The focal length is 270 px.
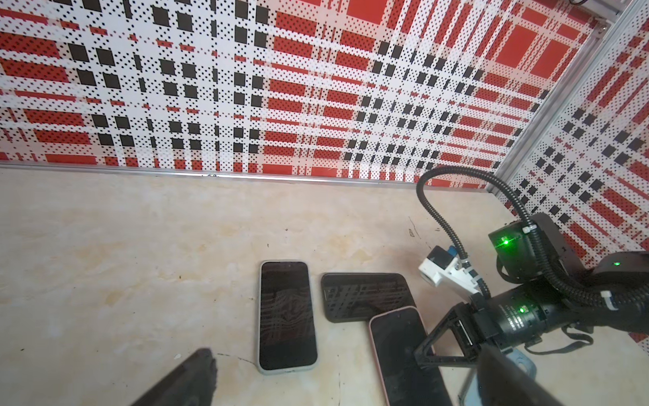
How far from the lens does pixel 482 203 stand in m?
0.713

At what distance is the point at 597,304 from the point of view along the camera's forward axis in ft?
0.763

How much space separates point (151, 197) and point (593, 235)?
93.7cm

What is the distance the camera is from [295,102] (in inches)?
21.85

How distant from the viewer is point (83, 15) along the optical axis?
0.407 meters

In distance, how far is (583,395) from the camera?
36.5 centimetres

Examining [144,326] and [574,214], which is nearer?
[144,326]

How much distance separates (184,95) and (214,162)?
13.9cm

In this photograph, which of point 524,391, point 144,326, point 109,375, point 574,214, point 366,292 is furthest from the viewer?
point 574,214

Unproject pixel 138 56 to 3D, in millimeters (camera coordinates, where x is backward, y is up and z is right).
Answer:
(-451, 213, -287)

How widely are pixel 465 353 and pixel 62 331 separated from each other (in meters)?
0.453

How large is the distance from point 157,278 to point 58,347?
4.13 inches

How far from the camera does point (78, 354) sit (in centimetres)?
29.8

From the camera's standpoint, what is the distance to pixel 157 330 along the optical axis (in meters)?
0.329

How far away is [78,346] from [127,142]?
1.145ft

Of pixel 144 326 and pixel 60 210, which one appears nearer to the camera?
pixel 144 326

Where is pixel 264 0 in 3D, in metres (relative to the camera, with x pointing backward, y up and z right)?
(-0.436, 0.294, -0.091)

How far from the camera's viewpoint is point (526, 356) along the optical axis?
0.389 m

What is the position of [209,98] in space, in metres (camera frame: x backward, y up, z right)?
(-0.516, 0.177, -0.206)

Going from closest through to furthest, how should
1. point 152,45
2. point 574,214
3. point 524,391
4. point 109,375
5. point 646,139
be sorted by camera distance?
point 524,391 → point 109,375 → point 152,45 → point 646,139 → point 574,214

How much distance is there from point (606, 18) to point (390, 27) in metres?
0.476

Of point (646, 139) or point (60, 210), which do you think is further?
point (646, 139)

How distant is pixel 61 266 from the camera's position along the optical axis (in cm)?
36.3
